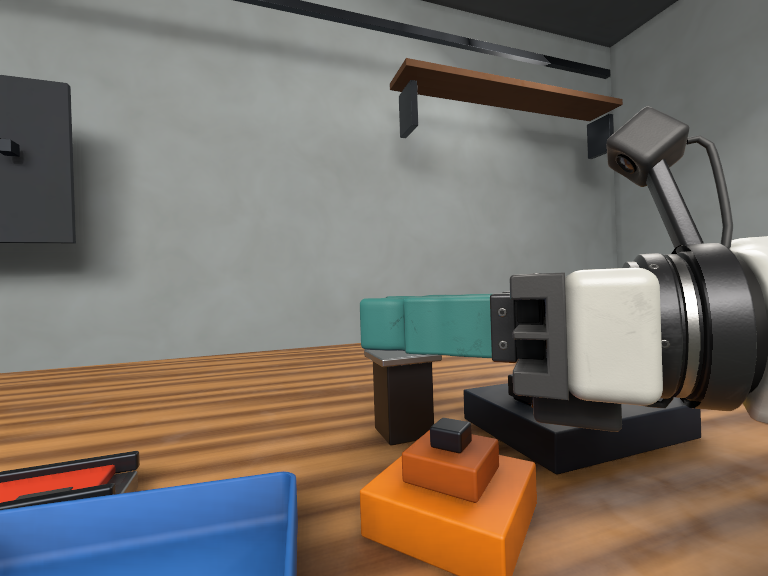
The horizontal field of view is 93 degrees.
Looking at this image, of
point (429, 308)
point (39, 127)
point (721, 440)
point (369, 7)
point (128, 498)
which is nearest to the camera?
point (429, 308)

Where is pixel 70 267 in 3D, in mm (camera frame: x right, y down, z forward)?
(-1647, -108, 1909)

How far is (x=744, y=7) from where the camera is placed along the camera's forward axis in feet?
7.61

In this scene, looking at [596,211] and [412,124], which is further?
[596,211]

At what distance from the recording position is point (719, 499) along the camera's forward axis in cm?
25.6

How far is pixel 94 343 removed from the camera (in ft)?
6.37

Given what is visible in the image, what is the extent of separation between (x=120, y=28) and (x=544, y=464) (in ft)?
9.18

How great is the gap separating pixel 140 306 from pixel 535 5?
336.2 centimetres

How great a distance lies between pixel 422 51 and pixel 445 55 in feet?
0.61

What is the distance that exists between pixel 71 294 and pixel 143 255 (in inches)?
15.34

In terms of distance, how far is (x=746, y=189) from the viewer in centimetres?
234.0

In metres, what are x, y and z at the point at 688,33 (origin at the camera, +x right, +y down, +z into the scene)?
(2.197, -1.836, 2.621)

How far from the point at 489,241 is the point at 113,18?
265.6 centimetres

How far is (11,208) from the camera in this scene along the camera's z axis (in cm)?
152.3

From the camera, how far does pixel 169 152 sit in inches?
81.32

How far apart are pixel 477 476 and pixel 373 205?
7.717 feet

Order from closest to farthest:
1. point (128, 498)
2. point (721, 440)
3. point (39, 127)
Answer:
1. point (128, 498)
2. point (721, 440)
3. point (39, 127)

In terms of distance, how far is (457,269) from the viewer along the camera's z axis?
267.0 centimetres

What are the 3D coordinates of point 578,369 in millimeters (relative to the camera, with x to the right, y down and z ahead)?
(72, 30, 135)

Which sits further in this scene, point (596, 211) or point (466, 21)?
point (596, 211)

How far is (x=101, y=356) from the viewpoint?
6.397ft

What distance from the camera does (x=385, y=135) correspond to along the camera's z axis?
249.6 centimetres

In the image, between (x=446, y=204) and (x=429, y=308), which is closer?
(x=429, y=308)
